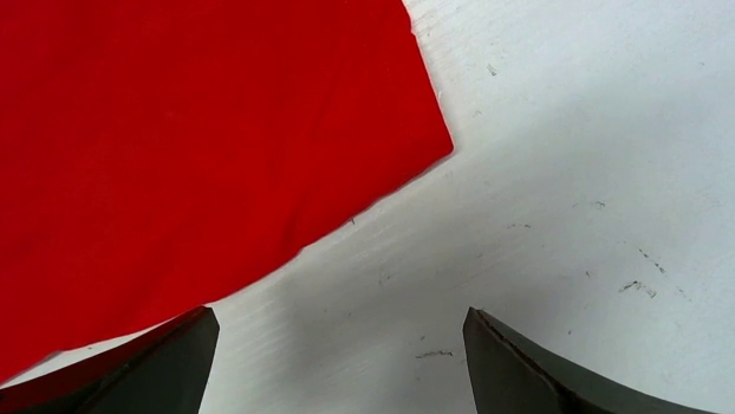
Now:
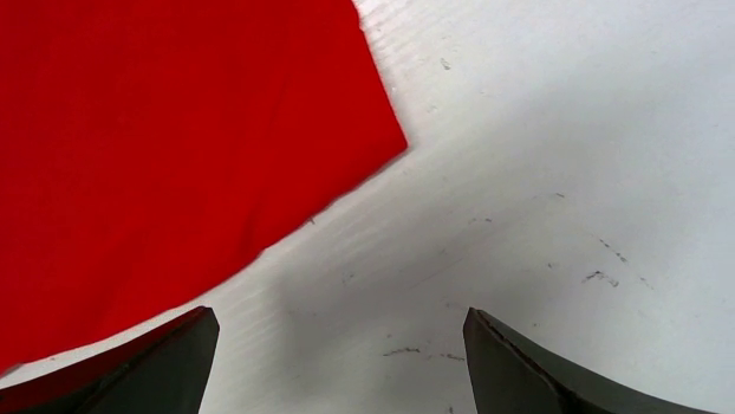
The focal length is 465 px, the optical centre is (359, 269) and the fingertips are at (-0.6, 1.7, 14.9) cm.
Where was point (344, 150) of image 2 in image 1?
[389, 151]
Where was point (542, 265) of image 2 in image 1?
[580, 273]
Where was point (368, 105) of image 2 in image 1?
[414, 108]
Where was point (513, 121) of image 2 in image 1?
[557, 127]
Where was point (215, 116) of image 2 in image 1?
[262, 116]
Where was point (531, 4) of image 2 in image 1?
[580, 12]
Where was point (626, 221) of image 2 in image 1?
[667, 232]
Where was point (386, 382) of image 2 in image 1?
[416, 384]
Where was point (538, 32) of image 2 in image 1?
[585, 40]
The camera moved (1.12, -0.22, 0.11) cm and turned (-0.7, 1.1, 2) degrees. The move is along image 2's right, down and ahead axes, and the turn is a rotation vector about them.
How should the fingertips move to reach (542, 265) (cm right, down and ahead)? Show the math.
In image 1: (580, 273)
Lens distortion: small
With the camera's turn undone = (580, 273) rotated by (0.7, -1.1, -2) degrees = (569, 260)
Parallax in x = 569 - 542 = 27 px
Pixels from centre = 569 - 359 = 210 px
Depth = (focal length * move right - pixels from centre * move ahead) / parallax = (465 * 1.12 - 210 * 0.11) / 27 = (520.8 - 23.1) / 27 = 497.7 / 27 = 18.4 cm
Right of the camera = (x - centre x) * depth / focal length = (542 - 359) * 18.4 / 465 = 7.2 cm
Down from the camera = (y - centre y) * depth / focal length = (265 - 269) * 18.4 / 465 = -0.2 cm
Offset = (right, down, depth) - fingertips = (7.2, -0.2, 18.4) - (-0.6, 1.7, 14.9) = (7.8, -1.9, 3.5) cm
Between the fingers? no
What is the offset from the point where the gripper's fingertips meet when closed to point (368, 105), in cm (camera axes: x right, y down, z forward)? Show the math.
In image 1: (414, 108)
Lens distortion: small
With the camera's turn undone = (414, 108) rotated by (0.7, -1.1, -2) degrees = (399, 100)
Parallax in x = 399 - 368 = 31 px
Pixels from centre = 399 - 359 = 40 px
Depth = (focal length * move right - pixels from centre * move ahead) / parallax = (465 * 1.12 - 40 * 0.11) / 31 = (520.8 - 4.4) / 31 = 516.4 / 31 = 16.7 cm
Right of the camera = (x - centre x) * depth / focal length = (368 - 359) * 16.7 / 465 = 0.3 cm
Down from the camera = (y - centre y) * depth / focal length = (105 - 269) * 16.7 / 465 = -5.9 cm
Offset = (right, down, depth) - fingertips = (0.3, -5.9, 16.7) - (-0.6, 1.7, 14.9) = (0.9, -7.6, 1.8) cm
Between the fingers? no
